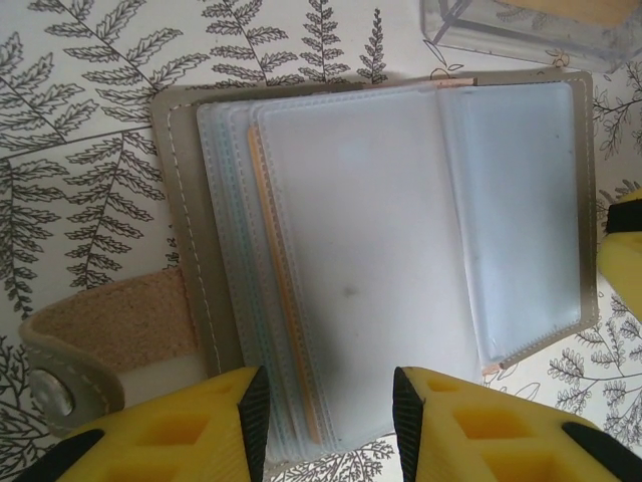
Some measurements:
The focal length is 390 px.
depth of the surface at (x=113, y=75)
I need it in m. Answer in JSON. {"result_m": 0.089}
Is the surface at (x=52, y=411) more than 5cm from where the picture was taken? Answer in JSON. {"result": true}
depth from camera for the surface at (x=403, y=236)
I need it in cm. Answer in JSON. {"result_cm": 11.3}
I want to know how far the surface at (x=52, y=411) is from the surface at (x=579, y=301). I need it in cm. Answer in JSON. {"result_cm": 18.3}
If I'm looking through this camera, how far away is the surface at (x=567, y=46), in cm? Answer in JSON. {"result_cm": 15.5}
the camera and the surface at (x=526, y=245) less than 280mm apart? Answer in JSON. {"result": true}
